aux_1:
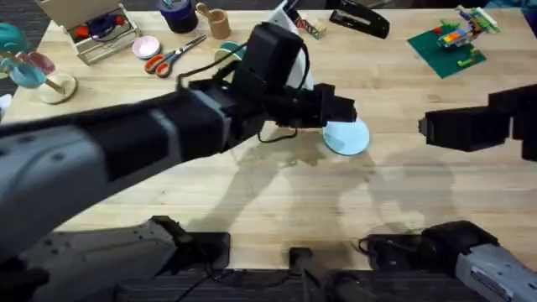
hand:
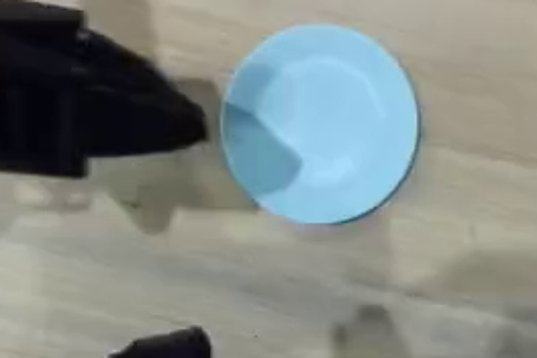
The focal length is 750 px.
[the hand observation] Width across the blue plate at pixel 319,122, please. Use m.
About 0.116 m.

